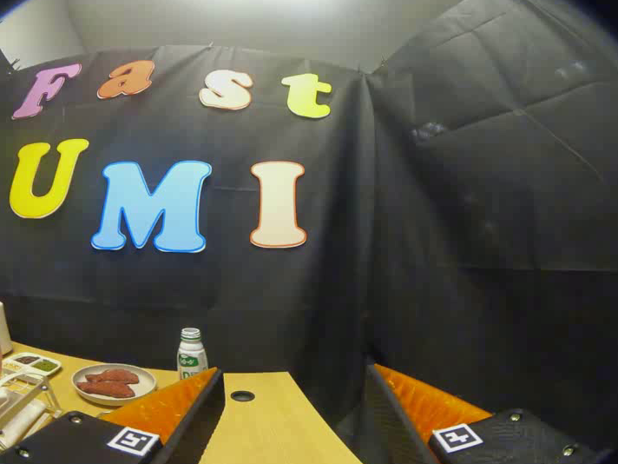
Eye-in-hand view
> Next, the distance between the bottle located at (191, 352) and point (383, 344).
about 569 mm
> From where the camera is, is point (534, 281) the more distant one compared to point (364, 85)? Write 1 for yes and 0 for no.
0
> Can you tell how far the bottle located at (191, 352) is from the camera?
about 447 mm
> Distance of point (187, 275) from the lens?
about 723 mm
